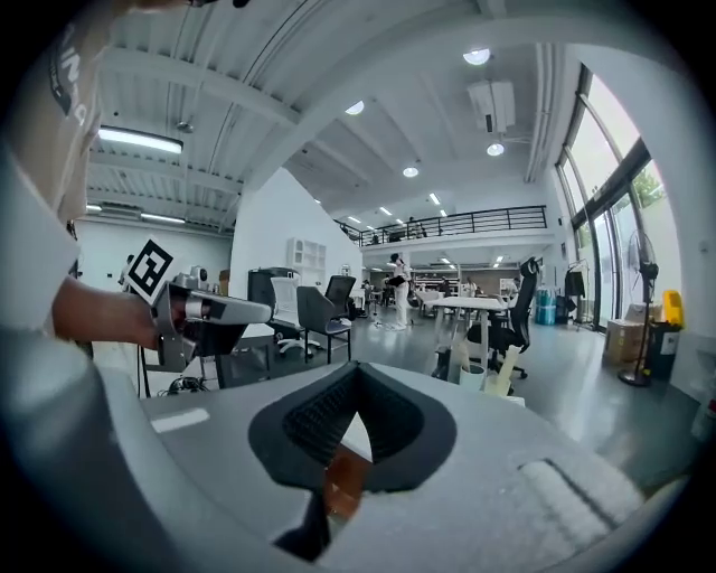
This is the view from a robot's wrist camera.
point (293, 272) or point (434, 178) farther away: point (434, 178)
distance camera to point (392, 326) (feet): 11
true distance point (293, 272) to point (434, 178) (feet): 19
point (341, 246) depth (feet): 15
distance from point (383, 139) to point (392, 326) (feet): 18
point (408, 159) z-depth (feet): 17
